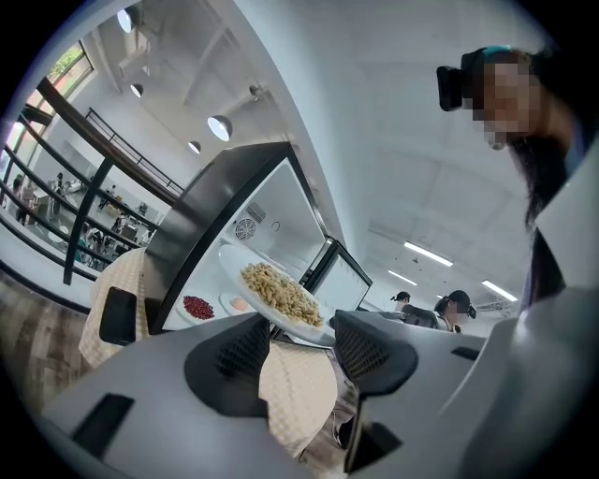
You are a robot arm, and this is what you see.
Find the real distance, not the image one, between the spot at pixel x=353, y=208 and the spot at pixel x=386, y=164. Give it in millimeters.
1115 mm
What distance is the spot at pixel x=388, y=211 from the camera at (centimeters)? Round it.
327 cm
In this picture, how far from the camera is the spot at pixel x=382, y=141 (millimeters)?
2016 mm
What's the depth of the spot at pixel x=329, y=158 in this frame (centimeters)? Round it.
158 cm
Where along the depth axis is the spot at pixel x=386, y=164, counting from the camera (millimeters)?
2339 mm
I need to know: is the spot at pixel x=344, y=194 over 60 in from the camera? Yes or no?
yes
